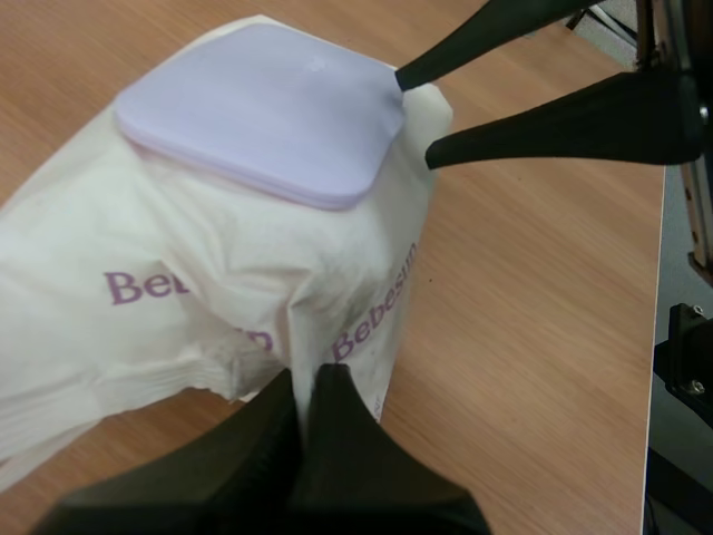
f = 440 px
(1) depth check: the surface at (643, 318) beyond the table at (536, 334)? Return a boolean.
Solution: true
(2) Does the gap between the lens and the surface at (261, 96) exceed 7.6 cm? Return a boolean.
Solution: true
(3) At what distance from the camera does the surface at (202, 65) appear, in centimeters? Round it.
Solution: 14 cm
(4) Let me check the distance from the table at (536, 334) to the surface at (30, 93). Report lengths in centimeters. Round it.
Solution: 28 cm
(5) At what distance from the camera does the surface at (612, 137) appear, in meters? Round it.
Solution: 0.12 m
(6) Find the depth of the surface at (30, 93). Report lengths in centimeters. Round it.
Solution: 21 cm
